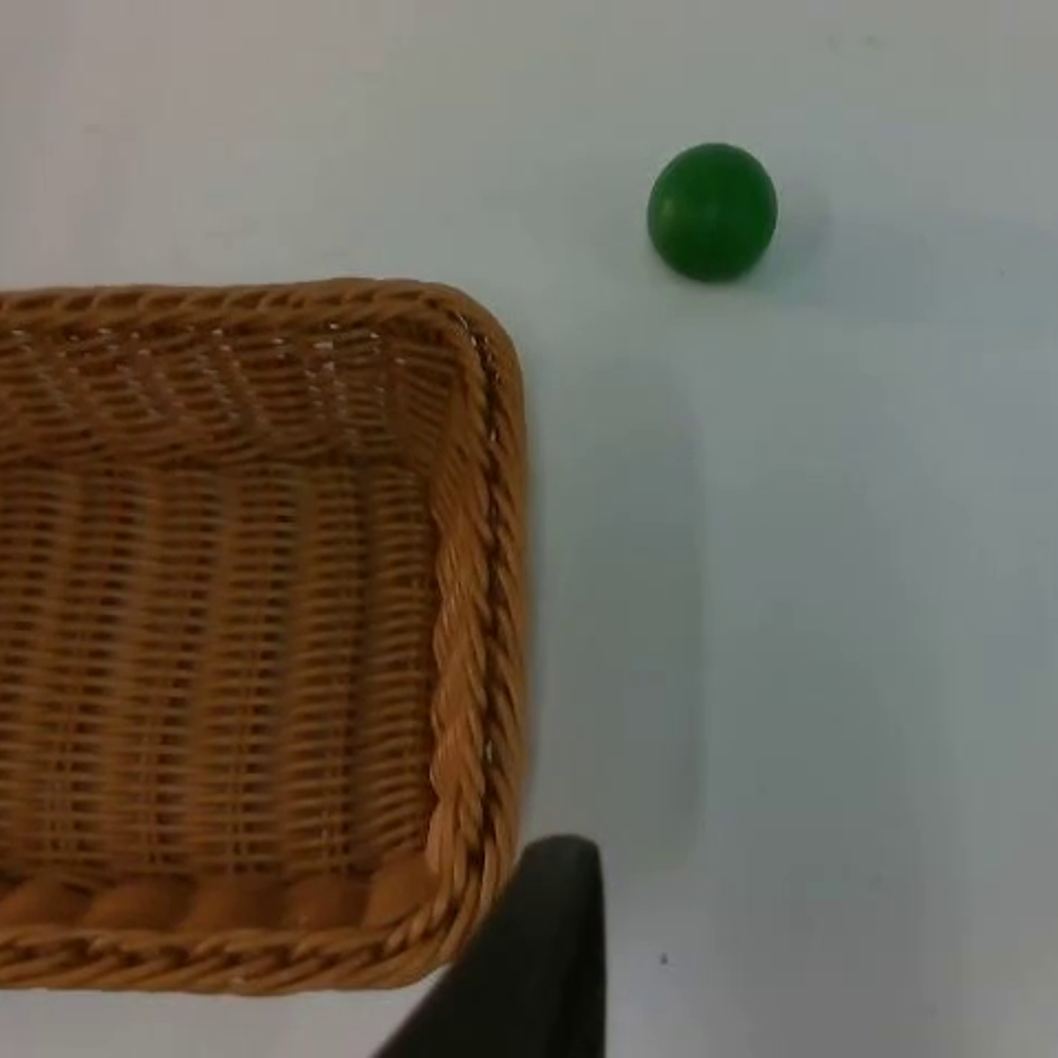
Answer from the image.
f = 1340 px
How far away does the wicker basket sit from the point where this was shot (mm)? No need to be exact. approx. 418 millimeters
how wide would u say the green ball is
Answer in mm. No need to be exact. approx. 42 millimeters
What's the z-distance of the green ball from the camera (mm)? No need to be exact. approx. 431 millimeters
